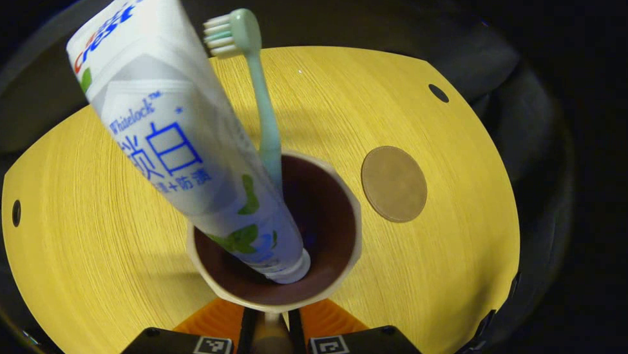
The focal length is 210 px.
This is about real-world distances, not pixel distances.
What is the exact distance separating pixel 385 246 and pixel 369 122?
20.9 centimetres

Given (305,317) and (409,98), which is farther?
(409,98)

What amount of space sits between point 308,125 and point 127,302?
39.0 cm

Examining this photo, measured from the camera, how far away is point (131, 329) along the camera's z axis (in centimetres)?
12.0

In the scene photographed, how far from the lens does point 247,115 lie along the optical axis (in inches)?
10.03

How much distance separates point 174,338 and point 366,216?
25.4cm

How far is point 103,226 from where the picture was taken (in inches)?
6.40

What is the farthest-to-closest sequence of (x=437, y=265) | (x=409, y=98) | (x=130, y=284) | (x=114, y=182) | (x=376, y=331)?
(x=409, y=98) > (x=437, y=265) > (x=114, y=182) > (x=130, y=284) > (x=376, y=331)

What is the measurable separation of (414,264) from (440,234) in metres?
0.081

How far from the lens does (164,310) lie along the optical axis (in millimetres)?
154

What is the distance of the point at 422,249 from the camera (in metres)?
0.276

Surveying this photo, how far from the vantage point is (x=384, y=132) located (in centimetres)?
31.4

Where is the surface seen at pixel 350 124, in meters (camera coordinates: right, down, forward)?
(0.058, -0.091, 0.300)

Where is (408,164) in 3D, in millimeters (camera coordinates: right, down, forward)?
(152, -27, 307)

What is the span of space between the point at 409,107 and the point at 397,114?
0.049 meters

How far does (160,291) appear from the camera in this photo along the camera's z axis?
0.533ft

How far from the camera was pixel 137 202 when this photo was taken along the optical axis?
0.622ft

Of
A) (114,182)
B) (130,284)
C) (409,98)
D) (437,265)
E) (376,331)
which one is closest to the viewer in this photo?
(376,331)

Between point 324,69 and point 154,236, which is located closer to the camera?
point 154,236

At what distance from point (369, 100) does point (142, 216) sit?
0.398 metres

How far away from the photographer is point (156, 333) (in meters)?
0.041

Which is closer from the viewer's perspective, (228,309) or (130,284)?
(228,309)

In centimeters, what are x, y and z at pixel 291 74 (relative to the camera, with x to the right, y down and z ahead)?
(-2.8, -19.2, 30.0)
